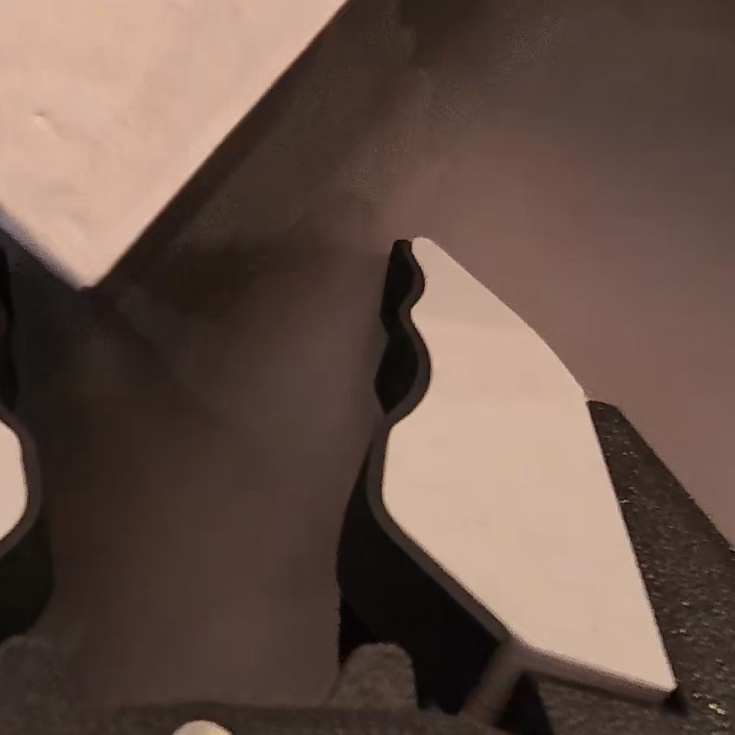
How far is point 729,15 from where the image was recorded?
6.75 inches

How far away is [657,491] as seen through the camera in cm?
8.8

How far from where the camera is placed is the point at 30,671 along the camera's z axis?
0.184 feet

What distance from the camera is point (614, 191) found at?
0.16 m

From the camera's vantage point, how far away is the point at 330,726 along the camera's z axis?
0.06m

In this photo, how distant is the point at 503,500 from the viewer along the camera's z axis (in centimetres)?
8.3

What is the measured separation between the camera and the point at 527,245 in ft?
0.51

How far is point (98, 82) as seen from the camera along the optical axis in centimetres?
8.3
